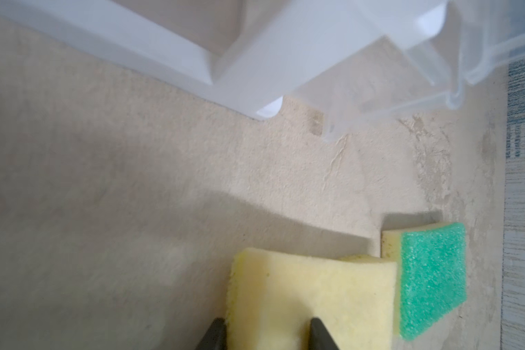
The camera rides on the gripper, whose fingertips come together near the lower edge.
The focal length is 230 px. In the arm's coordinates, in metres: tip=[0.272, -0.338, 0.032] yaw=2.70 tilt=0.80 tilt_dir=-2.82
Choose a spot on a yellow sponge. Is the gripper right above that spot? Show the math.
Yellow sponge: pixel (284, 288)
Going straight down, the gripper lands at: (270, 330)
Offset right in the picture ≈ -0.004 m
Offset up in the picture ≈ 0.020 m
Picture right, in the arm's axes = (cos(yaw), sin(yaw)) = (cos(2.70), sin(2.70)) = (-0.904, 0.427)
Picture up, in the arm's axes = (-sin(yaw), cos(yaw)) = (-0.427, -0.904)
Move = offset right × picture right + offset up × picture up = -0.004 × (-0.904, 0.427) + 0.020 × (-0.427, -0.904) = (-0.005, -0.020) m
New position = tip + move = (0.272, -0.338) + (-0.005, -0.020) = (0.267, -0.358) m
Distance to move = √((-0.005)² + (-0.020)²) = 0.021 m
Lined up (within 0.02 m)? 0.021 ≥ 0.02, so no
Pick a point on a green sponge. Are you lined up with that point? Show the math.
Green sponge: pixel (428, 250)
Going straight down, the gripper lands at: (270, 330)
Offset right in the picture ≈ 0.148 m
Offset up in the picture ≈ 0.018 m
Picture right, in the arm's axes = (cos(yaw), sin(yaw)) = (cos(2.70), sin(2.70)) = (-0.904, 0.427)
Picture up, in the arm's axes = (-sin(yaw), cos(yaw)) = (-0.427, -0.904)
Move = offset right × picture right + offset up × picture up = 0.148 × (-0.904, 0.427) + 0.018 × (-0.427, -0.904) = (-0.141, 0.047) m
New position = tip + move = (0.272, -0.338) + (-0.141, 0.047) = (0.131, -0.291) m
Distance to move = √((-0.141)² + 0.047²) = 0.149 m
Lined up (within 0.02 m)? 0.149 ≥ 0.02, so no
